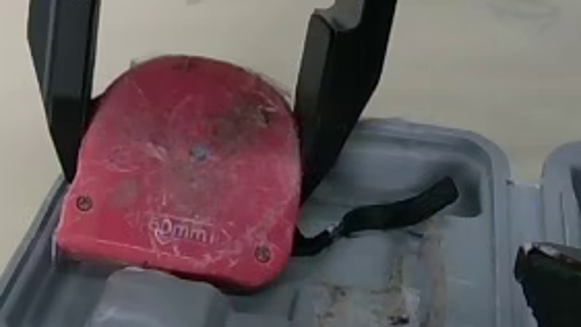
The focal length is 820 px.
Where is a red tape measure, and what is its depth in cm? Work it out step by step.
Pixel: (185, 191)
Edge pixels: (82, 148), (300, 187)
Apparent size = √((300 − 82)² + (187 − 148)²) = 221 px
Real size ≈ 5.6 cm
Depth = focal length × real size / apparent size = 820 × 5.6 / 221 = 20.8 cm
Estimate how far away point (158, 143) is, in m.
0.210
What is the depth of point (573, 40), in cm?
29.0
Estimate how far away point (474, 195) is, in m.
0.221
